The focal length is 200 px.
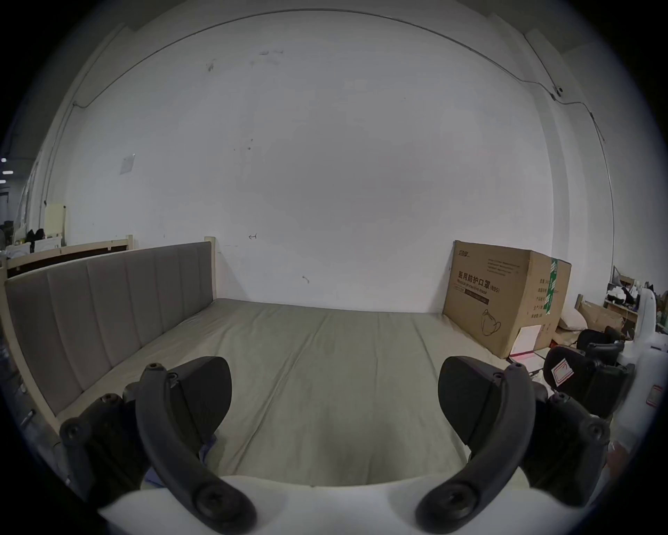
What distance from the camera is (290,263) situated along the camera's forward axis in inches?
44.21

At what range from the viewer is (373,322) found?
100.4 cm

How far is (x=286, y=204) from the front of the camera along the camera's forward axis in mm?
1063

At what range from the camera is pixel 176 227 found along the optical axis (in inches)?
40.67

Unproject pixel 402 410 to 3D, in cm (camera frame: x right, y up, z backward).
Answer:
(18.3, -37.9, -42.1)

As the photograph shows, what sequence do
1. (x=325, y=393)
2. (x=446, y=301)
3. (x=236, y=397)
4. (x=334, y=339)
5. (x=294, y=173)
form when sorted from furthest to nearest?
(x=446, y=301), (x=294, y=173), (x=334, y=339), (x=325, y=393), (x=236, y=397)

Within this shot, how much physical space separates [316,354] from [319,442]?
367 millimetres

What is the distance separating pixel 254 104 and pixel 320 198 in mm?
818

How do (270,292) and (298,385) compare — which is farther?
(270,292)

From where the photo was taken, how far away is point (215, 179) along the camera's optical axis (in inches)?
39.62

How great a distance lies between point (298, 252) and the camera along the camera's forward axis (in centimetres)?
111.4

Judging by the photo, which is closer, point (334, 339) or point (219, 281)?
point (334, 339)

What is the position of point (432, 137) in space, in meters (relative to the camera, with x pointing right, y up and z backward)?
(0.642, 0.856, -1.006)

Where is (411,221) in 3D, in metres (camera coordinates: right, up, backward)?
(0.459, 0.280, -1.108)

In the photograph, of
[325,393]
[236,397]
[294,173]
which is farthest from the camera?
[294,173]

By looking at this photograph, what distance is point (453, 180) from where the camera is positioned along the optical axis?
106.4 cm

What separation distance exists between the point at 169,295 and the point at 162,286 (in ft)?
0.212

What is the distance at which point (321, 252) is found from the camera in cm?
112.0

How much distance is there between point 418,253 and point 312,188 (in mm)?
741

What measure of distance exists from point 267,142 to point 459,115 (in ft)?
4.466

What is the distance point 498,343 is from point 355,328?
70.7 cm

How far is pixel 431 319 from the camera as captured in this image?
107.8cm
